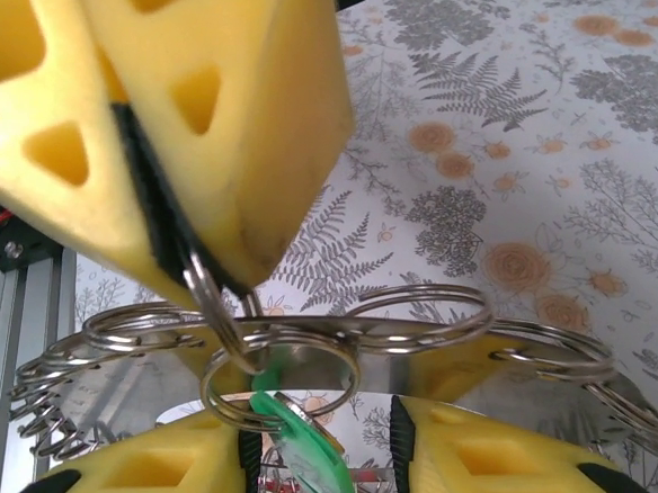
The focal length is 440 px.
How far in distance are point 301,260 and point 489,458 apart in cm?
26.2

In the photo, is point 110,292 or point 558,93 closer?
point 110,292

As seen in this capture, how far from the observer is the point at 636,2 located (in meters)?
0.473

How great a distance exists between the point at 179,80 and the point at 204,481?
2.07 inches

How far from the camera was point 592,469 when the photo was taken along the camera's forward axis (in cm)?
6.1

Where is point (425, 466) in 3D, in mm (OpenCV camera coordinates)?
(15, 34, 66)

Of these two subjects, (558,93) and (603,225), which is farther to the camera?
(558,93)

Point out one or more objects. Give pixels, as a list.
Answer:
- green key tag [312, 455]
- small split ring [211, 303]
- keyring [295, 362]

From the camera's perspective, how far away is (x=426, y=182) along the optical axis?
35.7cm

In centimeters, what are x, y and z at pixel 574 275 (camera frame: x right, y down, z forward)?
(16.0, 1.9, 28.8)

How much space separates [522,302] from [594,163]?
0.144m

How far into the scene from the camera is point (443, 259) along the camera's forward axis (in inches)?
12.20

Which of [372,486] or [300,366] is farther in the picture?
[372,486]

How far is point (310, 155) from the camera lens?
5.3cm

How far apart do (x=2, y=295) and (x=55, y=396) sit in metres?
0.326

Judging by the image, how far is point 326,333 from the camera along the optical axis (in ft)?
0.261

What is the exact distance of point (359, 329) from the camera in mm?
81

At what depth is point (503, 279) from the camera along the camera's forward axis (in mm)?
293
